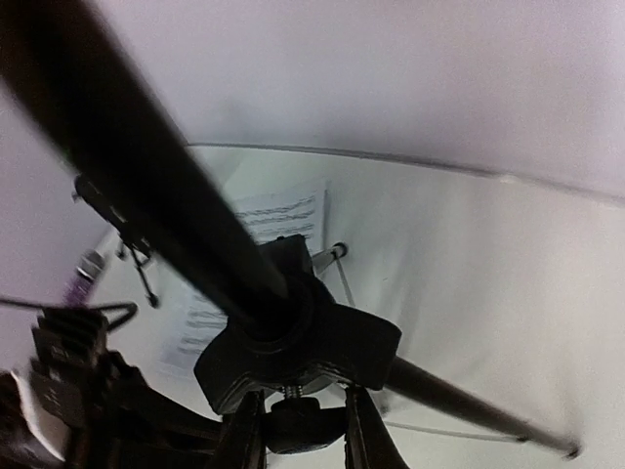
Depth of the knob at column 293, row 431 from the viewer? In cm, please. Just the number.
7.2
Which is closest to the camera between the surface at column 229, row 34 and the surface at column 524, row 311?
surface at column 524, row 311
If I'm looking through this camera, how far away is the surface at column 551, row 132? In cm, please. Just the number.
34.4
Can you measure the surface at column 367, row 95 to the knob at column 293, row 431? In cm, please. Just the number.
46.7
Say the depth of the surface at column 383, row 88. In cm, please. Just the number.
43.4
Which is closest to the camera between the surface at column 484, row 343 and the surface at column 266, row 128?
surface at column 484, row 343
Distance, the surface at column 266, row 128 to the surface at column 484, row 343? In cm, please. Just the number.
52.0
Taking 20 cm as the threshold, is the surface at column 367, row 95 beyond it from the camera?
Yes
